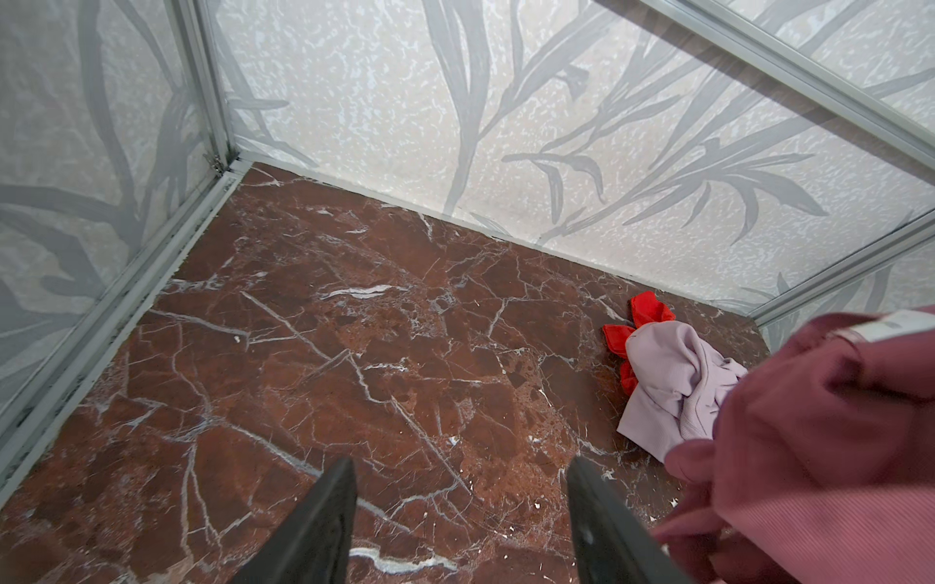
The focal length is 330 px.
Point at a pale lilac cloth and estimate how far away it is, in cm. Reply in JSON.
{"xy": [686, 378], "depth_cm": 45.6}
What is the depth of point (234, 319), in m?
0.396
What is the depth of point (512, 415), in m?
0.450
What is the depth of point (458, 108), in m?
0.503
